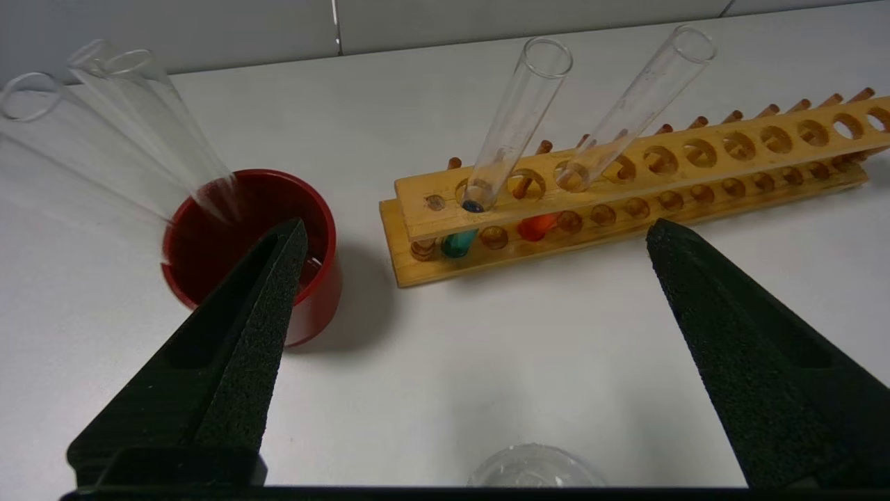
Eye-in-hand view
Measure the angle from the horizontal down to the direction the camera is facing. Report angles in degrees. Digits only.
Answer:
66
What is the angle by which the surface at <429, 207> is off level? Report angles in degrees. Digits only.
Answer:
3
